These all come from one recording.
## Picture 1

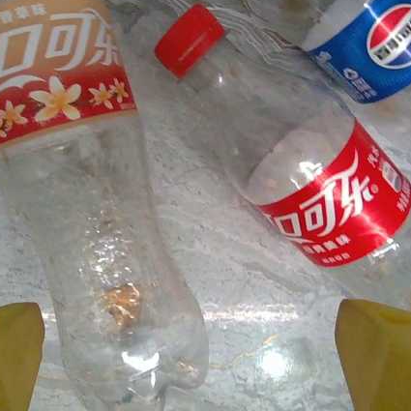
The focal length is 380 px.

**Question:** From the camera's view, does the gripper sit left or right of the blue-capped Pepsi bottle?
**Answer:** Left.

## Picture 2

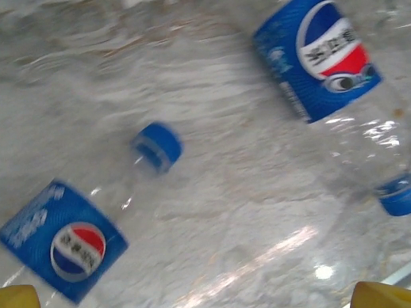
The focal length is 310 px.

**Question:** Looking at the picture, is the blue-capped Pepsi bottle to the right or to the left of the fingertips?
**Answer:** Right.

